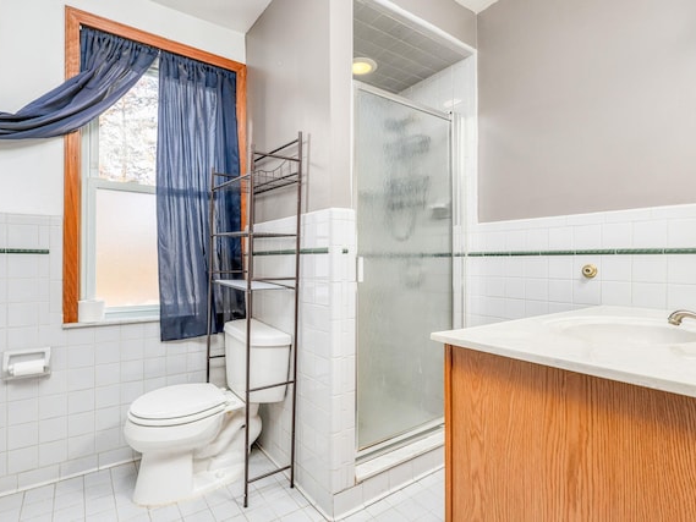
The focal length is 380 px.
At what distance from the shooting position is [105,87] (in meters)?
1.82

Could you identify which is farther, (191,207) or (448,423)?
(191,207)

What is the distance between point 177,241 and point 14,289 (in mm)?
710

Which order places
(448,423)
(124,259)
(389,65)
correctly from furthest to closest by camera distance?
(389,65)
(124,259)
(448,423)

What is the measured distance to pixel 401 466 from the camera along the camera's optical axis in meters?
1.77

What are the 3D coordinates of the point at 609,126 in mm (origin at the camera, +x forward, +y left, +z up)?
(1683, -1113, 574)

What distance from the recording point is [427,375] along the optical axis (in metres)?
2.07

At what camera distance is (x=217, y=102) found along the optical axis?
2.16m

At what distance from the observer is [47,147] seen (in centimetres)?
171

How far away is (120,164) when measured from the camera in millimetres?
1947

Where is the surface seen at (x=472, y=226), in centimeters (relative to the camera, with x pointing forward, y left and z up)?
(220, -70, 19)

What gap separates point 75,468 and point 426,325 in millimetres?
1837

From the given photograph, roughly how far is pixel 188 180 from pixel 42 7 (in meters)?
0.95

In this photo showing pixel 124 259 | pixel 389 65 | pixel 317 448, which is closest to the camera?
pixel 317 448

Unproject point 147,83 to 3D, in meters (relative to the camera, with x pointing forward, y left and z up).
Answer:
(2.04, 1.09, 0.96)

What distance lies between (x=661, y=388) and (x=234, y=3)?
2351 mm

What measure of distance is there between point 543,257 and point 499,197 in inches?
16.1

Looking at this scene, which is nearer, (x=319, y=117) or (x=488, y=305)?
(x=319, y=117)

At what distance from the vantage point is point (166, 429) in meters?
1.52

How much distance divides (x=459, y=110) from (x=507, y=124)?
319 mm

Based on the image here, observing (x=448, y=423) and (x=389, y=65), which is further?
(x=389, y=65)

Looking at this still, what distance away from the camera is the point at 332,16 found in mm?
1578

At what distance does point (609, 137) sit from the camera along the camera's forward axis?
1686 mm
